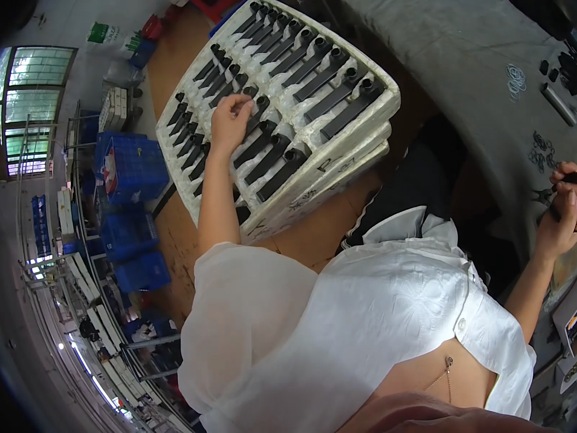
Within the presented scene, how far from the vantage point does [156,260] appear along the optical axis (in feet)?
5.68

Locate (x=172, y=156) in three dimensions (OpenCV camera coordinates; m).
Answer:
(-0.344, -0.173, 0.575)

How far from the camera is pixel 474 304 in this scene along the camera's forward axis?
0.532 ft

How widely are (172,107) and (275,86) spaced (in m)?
0.38

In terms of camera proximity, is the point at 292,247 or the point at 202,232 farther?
the point at 292,247

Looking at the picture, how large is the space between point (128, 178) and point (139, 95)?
120.0 centimetres

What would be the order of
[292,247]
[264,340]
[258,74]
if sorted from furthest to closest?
[292,247] → [258,74] → [264,340]

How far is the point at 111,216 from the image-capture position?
4.821 ft

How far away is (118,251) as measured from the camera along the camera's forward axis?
5.170 ft

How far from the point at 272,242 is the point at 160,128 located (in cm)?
84.4

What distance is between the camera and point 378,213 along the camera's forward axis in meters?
0.42

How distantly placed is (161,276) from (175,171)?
1.58 meters

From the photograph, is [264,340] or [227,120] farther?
[227,120]

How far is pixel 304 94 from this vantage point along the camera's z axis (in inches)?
14.90

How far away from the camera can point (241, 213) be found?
487 mm

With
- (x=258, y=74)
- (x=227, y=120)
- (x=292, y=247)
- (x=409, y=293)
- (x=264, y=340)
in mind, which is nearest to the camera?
(x=264, y=340)

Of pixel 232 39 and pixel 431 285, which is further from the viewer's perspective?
pixel 232 39

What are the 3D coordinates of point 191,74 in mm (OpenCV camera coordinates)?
(-289, -403, 502)

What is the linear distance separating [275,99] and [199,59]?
321mm

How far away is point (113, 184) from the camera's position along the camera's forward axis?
4.080 ft

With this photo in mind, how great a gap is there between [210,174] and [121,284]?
2.08m

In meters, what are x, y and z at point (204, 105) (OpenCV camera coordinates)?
(-0.220, -0.280, 0.488)

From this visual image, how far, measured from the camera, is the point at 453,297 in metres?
0.17
